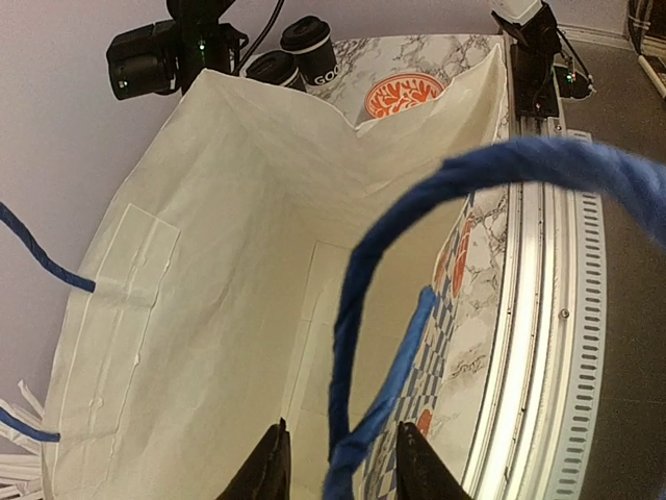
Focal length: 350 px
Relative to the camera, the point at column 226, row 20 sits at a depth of 0.749 m.
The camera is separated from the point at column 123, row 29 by 0.556 m.
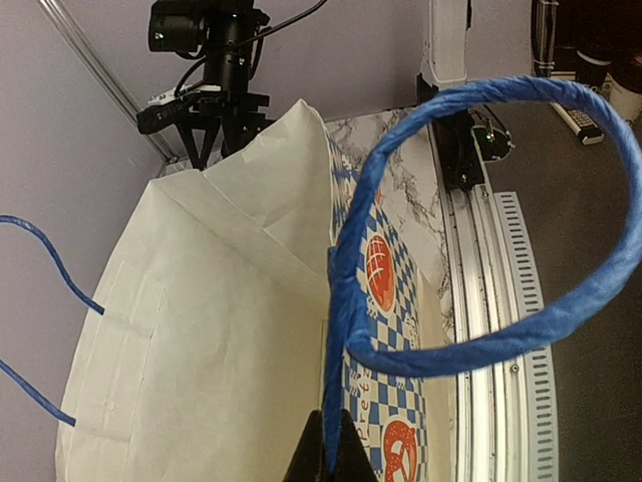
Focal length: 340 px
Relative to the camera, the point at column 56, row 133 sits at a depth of 0.559 m.
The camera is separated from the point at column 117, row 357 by 0.178 m.
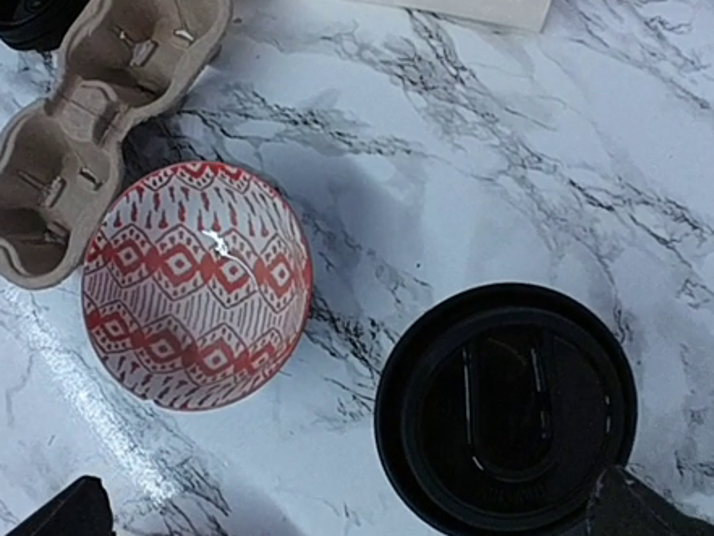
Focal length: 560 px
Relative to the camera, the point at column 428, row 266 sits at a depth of 0.295 m.
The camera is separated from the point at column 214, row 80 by 0.326 m.
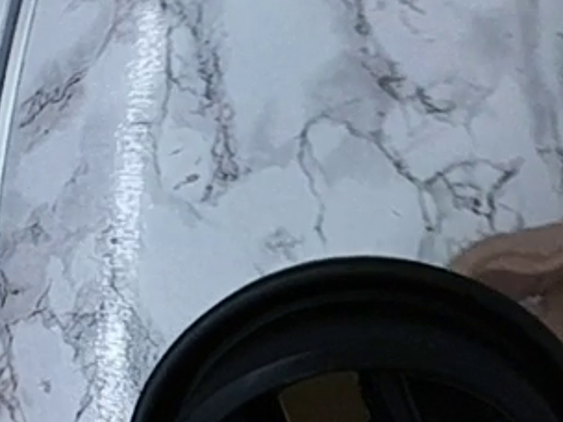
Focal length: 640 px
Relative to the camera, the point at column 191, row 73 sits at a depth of 0.304 m.
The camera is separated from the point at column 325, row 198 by 0.288 m.
